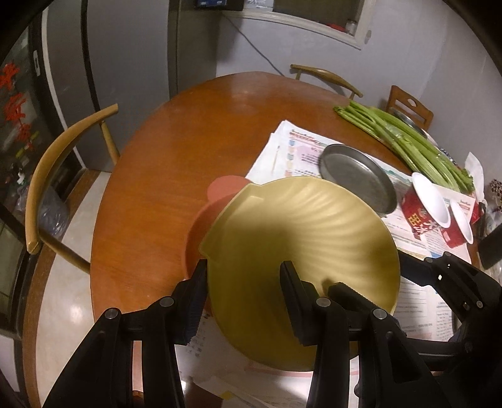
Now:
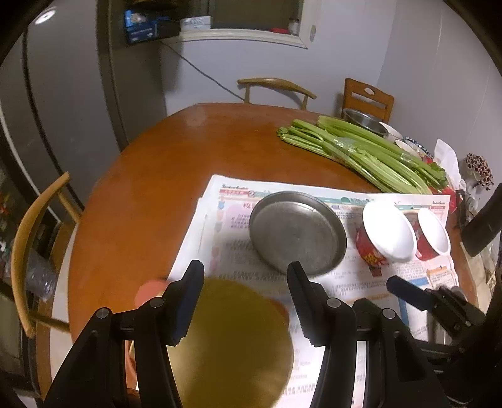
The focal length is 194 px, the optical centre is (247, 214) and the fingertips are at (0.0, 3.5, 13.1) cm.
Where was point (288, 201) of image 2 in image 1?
[349, 156]
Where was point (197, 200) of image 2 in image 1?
[269, 134]
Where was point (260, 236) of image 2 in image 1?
[328, 173]
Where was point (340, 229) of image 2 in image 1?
[391, 190]
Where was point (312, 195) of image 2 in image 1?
[369, 157]
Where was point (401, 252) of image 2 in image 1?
[439, 221]
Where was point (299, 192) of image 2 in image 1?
[358, 152]
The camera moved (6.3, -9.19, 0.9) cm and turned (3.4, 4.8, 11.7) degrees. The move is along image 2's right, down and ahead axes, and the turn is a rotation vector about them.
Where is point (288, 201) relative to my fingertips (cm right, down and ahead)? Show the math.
Match in image 1: (349, 156)
Lens distortion: too large to triangulate
Depth by eye ≈ 29.8 cm
Right of the camera = (x - centre x) · depth / focal length = (288 - 247) · 29.8 / 194 = 6.3 cm
Down from the camera = (y - centre y) · depth / focal length = (201 - 214) · 29.8 / 194 = -2.0 cm
From the fingertips = (right, down, depth) - fingertips = (6.3, -2.0, 29.8) - (0.0, 3.5, 13.1) = (6.3, -5.5, 16.7) cm
Between the fingers? no
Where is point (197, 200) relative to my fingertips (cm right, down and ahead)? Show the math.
Match in image 1: (269, 134)
Lens distortion: too large to triangulate
Depth by eye ≈ 29.3 cm
Right of the camera ≈ -7.7 cm
Down from the camera ≈ -2.2 cm
From the fingertips = (right, down, depth) - fingertips = (-7.7, -2.2, 29.3) - (0.0, 3.5, 13.1) = (-7.7, -5.7, 16.2) cm
Between the fingers? no
